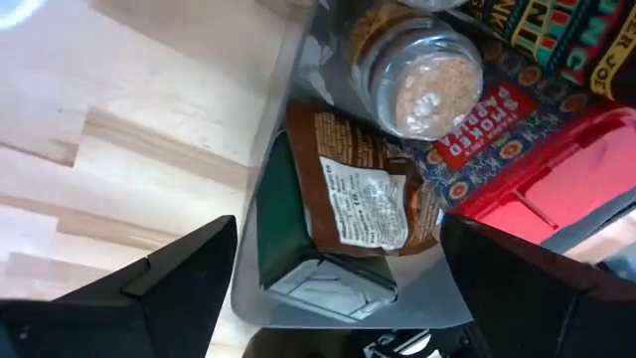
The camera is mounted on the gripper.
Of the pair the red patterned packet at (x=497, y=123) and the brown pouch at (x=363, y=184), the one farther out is the brown pouch.
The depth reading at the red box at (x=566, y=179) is 10 cm.
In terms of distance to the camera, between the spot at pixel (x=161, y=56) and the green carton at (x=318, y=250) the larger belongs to the spot at pixel (x=161, y=56).
